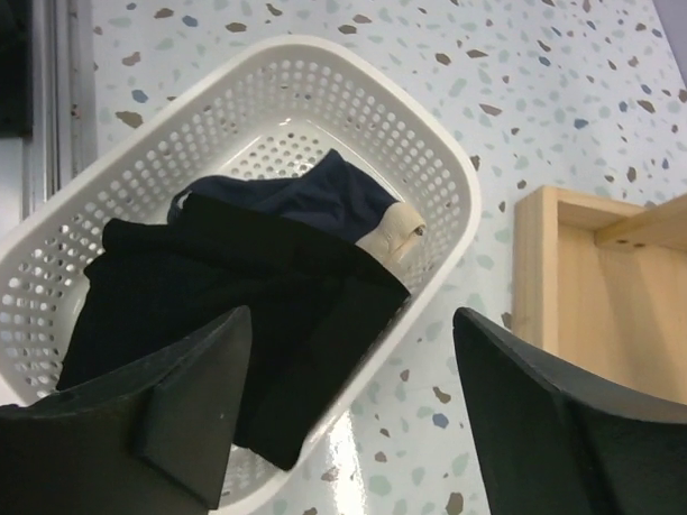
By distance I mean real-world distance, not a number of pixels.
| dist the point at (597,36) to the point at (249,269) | 54.9 centimeters |
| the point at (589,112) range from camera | 52.1 centimeters |
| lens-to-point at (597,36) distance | 55.8 centimeters |
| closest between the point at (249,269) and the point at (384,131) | The point at (249,269) |
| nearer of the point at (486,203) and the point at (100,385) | The point at (100,385) |
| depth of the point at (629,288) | 45.9 centimeters |
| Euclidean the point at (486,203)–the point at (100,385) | 43.3 centimeters |
